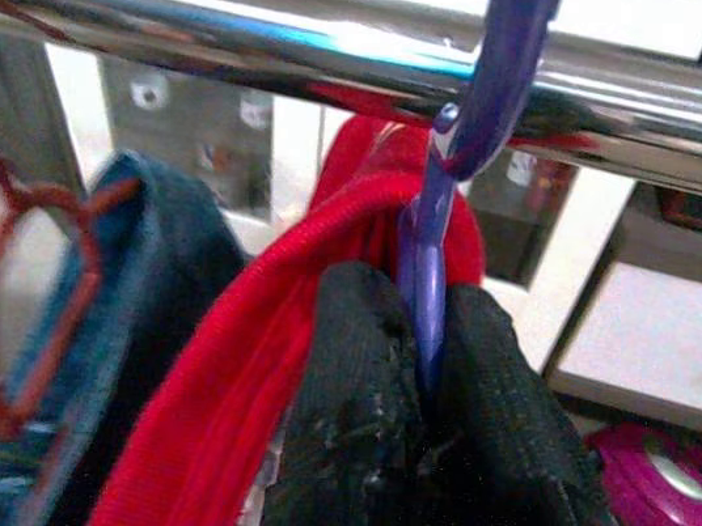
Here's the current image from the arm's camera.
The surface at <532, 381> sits 66 mm from the camera.
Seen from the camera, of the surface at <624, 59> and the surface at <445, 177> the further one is the surface at <624, 59>.
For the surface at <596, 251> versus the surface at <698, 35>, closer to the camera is the surface at <698, 35>.
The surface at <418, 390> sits 75 mm from the camera.
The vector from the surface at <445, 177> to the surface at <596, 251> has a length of 663 mm.
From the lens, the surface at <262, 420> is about 121 mm away.
